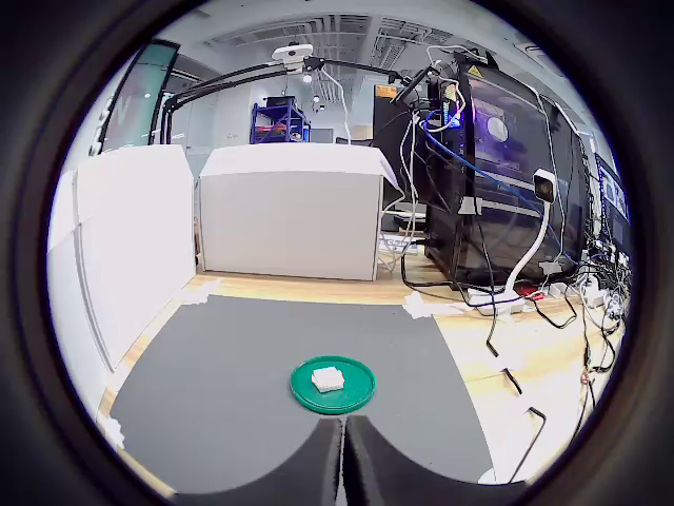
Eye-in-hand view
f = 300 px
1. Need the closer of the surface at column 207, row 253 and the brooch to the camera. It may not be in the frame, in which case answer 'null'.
null
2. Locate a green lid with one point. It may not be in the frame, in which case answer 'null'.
column 358, row 396
